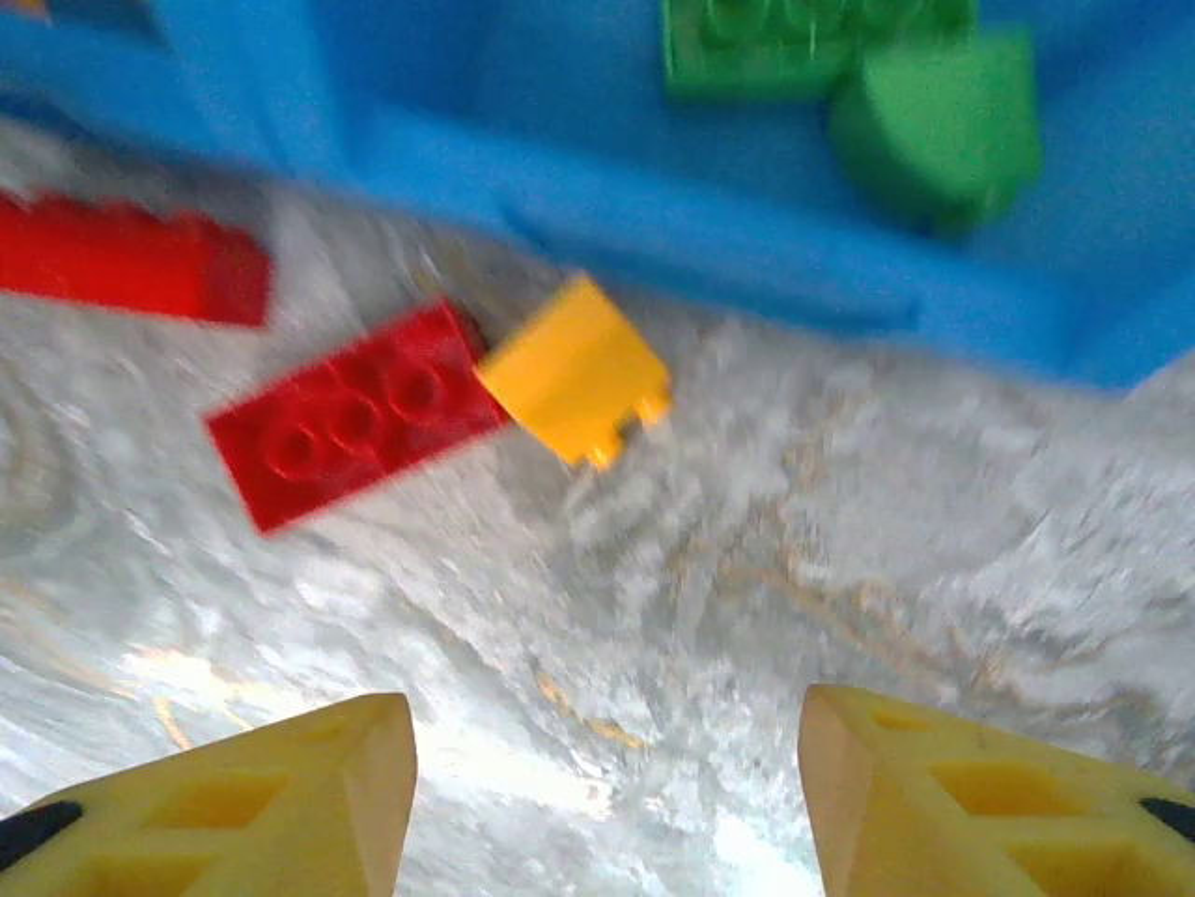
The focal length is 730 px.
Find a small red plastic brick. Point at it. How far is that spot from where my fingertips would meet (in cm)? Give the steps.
Where the fingertips would meet: at (608, 725), depth: about 9.3 cm
Small red plastic brick: at (396, 400), depth: about 16.5 cm
Ahead = object depth - fingertip depth = 16.5 - 9.3 = 7.2 cm
Right of the fingertips: about -4.7 cm
Down from the fingertips: about -4.6 cm
Distance = sqrt(ahead^2 + right^2 + down^2) = sqrt(7.2^2 + (-4.7)^2 + (-4.6)^2) = 9.8 cm
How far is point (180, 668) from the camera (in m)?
0.197
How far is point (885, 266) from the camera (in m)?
0.123
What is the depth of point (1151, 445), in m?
0.179
